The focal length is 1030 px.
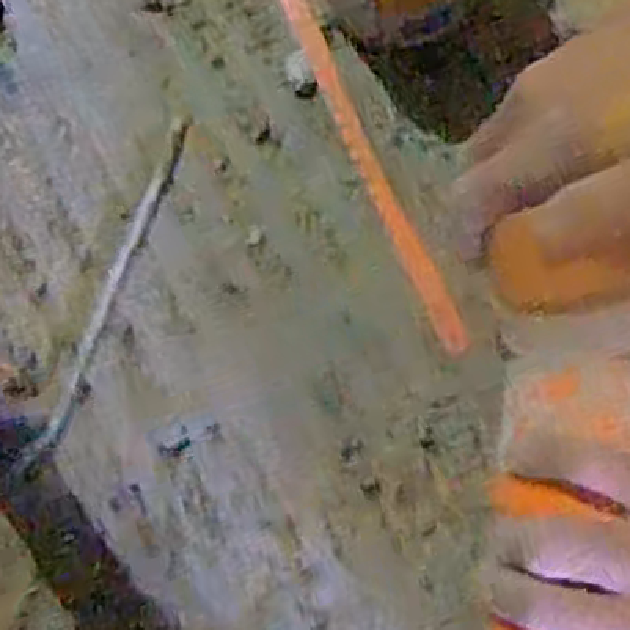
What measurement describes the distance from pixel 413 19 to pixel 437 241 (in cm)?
11.2

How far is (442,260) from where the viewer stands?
0.48m

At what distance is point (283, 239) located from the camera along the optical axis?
48.7 cm

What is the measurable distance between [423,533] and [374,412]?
0.192 feet

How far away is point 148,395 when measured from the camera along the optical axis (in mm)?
481

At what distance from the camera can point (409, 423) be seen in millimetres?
471

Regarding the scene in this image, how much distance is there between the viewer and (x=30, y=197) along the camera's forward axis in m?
0.49

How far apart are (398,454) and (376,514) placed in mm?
28

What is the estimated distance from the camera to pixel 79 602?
0.47 meters

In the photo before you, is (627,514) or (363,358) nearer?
(627,514)

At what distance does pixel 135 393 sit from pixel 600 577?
0.23 m

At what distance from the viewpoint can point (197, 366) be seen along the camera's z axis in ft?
1.58

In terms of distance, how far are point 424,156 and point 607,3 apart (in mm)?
115

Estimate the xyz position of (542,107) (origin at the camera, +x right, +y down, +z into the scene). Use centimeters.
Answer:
(10.9, -9.9, 48.2)

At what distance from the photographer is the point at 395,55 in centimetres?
49.5

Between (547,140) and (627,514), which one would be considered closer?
(627,514)

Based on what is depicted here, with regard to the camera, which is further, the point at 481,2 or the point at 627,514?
the point at 481,2

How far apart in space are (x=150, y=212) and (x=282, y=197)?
6.3cm

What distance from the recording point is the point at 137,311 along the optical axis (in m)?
0.48

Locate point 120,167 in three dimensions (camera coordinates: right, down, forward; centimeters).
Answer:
(-9.2, -7.1, 49.5)

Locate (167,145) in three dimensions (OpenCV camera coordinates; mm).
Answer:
(-70, -81, 495)
